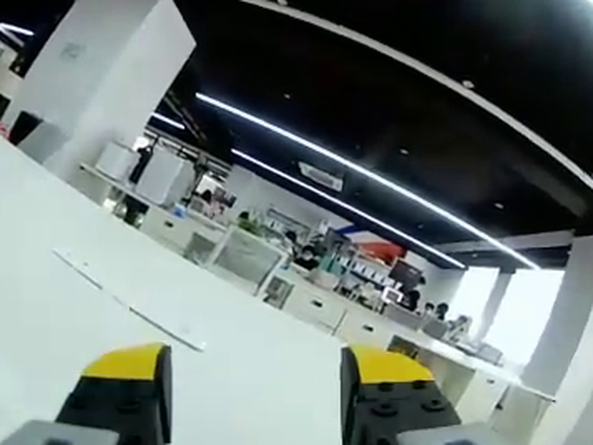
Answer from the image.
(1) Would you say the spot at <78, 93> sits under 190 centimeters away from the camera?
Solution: No
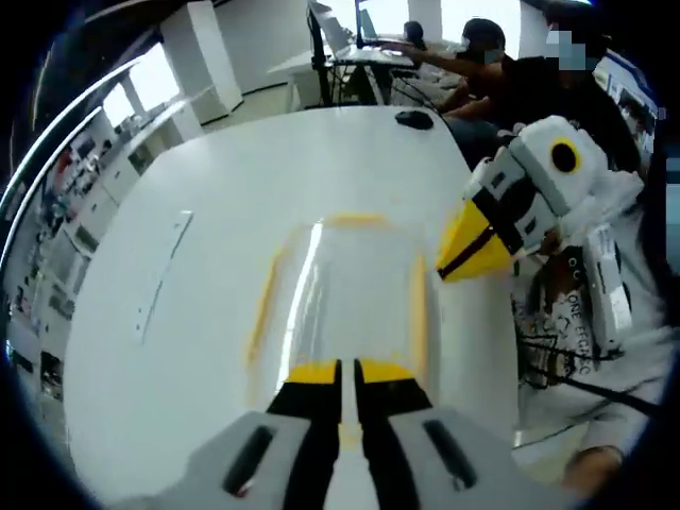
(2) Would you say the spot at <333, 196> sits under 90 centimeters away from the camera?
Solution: Yes
